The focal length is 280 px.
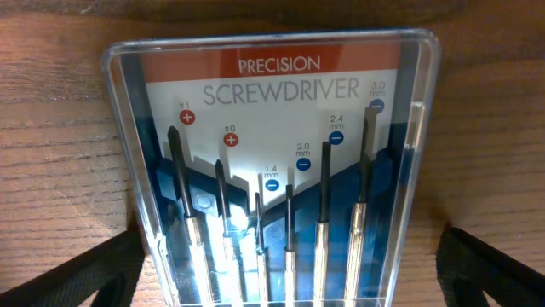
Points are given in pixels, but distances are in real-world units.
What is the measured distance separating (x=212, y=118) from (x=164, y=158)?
1.9 centimetres

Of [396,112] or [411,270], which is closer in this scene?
[396,112]

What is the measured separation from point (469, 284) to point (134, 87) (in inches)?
3.92

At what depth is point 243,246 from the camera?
91 mm

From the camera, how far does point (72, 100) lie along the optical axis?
0.08 m

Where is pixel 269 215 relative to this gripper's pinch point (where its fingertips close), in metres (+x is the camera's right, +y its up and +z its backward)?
(0.000, 0.015, 0.007)

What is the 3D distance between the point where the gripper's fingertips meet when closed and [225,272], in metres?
0.02

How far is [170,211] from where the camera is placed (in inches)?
3.40

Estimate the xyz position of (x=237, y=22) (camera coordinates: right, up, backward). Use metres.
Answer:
(-0.008, 0.032, -0.069)

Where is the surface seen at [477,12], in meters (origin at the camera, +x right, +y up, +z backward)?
(0.052, 0.035, -0.068)

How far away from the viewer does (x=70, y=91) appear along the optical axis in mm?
76

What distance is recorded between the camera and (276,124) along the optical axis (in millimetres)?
79

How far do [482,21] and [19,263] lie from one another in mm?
167

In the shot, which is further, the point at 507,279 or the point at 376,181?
the point at 376,181

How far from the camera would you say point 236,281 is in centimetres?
9.8

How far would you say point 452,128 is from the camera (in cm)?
8.1

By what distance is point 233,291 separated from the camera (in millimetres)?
99

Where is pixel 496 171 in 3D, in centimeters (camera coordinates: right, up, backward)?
(7.2, -0.6, -8.7)

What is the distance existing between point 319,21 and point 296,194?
0.05 metres

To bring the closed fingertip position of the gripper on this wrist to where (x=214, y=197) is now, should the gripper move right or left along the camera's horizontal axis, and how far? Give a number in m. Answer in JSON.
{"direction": "left", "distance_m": 0.017}

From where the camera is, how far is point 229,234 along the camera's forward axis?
89mm

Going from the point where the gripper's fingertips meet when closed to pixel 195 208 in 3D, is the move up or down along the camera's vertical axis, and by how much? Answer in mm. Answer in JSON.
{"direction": "up", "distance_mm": 18}

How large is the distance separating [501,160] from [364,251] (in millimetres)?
51

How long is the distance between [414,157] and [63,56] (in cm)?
10.3
